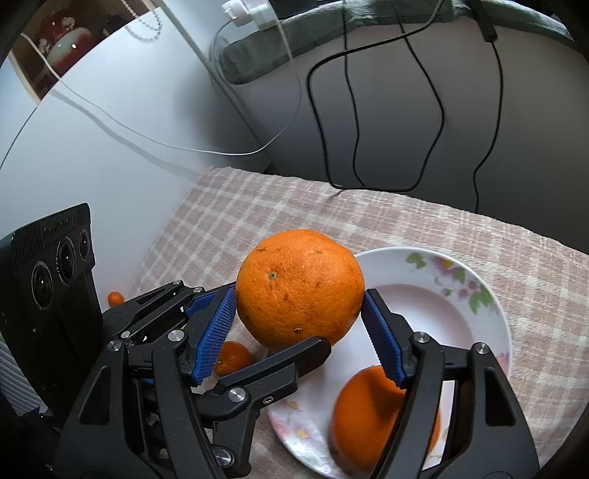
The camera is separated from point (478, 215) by 16.7 centimetres.
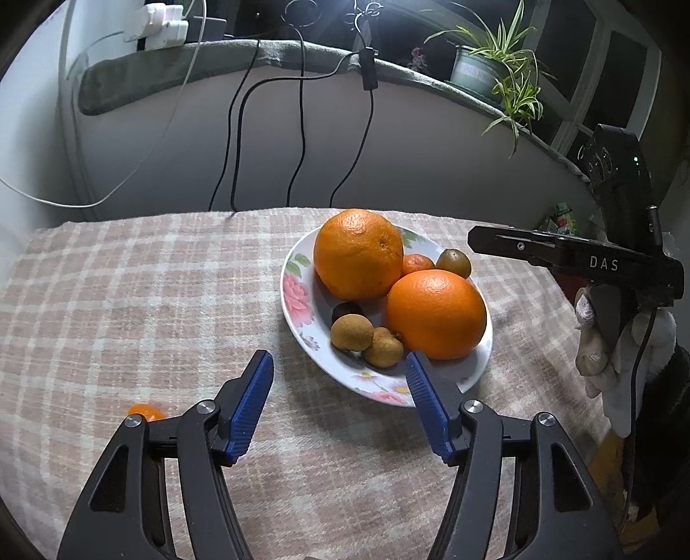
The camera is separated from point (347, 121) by 35.1 centimetres.
